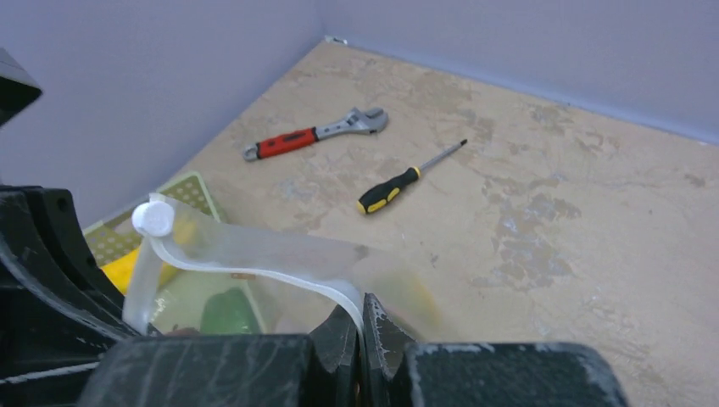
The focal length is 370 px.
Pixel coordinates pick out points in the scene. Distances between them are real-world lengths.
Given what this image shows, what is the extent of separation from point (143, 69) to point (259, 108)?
0.204m

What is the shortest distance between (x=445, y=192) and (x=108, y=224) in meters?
0.471

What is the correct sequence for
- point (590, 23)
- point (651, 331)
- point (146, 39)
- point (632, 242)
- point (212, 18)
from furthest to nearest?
point (212, 18) → point (146, 39) → point (590, 23) → point (632, 242) → point (651, 331)

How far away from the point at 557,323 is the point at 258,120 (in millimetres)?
587

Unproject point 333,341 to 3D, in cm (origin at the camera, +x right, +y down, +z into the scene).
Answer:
(-0.8, 3.2, 8.9)

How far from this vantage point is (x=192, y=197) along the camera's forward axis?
1.771 feet

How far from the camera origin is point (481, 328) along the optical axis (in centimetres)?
41.4

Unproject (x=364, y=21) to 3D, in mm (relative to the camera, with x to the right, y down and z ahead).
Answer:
(-3, -374, 735)

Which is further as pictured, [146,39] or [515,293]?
[146,39]

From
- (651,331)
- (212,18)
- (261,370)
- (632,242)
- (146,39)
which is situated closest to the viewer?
(261,370)

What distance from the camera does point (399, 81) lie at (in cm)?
68.1

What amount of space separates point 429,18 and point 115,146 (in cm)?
56.4

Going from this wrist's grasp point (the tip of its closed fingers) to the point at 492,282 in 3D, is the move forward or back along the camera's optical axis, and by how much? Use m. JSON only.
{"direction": "forward", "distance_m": 0.295}

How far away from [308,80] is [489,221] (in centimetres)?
46.7

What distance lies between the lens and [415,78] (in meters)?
0.679

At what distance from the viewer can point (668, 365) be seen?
0.361 meters

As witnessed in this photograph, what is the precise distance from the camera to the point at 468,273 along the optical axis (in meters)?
0.453

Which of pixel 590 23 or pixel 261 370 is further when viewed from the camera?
pixel 590 23

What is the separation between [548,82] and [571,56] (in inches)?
2.24

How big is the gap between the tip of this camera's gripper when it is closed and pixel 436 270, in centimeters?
33.2

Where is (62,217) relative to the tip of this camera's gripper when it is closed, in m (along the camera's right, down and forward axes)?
(-0.146, -0.031, 0.031)

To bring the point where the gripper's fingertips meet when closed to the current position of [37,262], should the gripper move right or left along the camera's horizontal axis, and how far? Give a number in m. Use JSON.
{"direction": "left", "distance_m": 0.137}

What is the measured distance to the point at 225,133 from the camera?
0.694 m

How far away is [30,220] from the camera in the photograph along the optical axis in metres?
0.160

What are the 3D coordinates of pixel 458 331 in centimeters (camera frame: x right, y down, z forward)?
(10.5, 14.0, 41.7)

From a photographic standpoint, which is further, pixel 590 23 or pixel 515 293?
pixel 590 23

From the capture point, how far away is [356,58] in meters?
0.749
